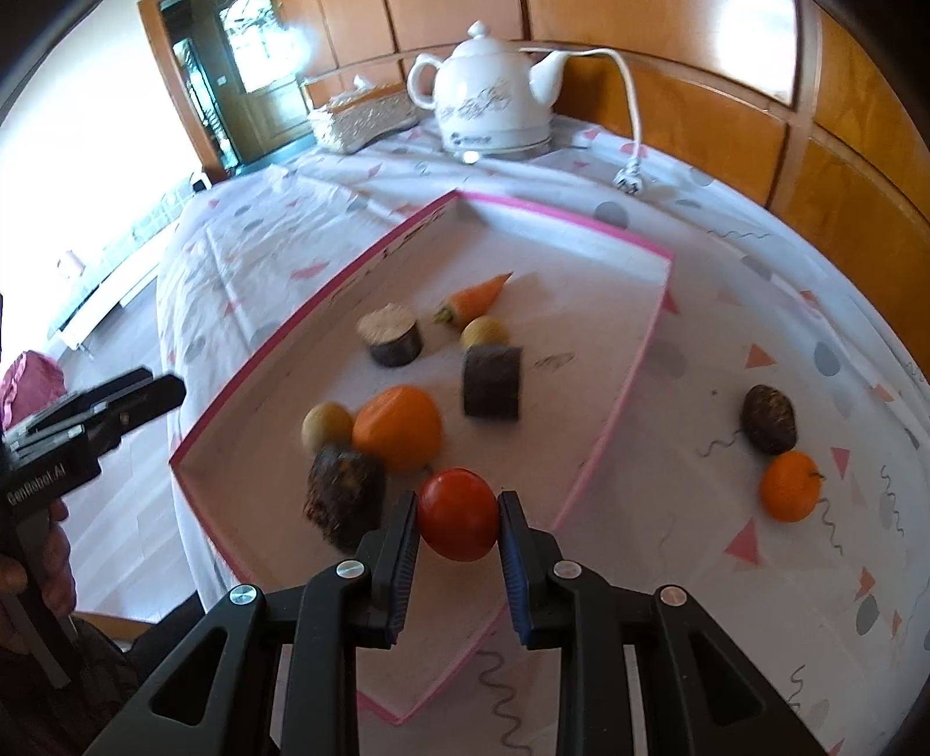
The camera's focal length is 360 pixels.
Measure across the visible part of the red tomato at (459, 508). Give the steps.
Real size ≈ 3.1 cm
Opposite edges: (459, 467), (459, 562)
Size in the image = 562 − 467 = 95 px
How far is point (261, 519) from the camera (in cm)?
16.6
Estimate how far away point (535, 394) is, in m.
0.18
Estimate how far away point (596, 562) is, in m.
0.14
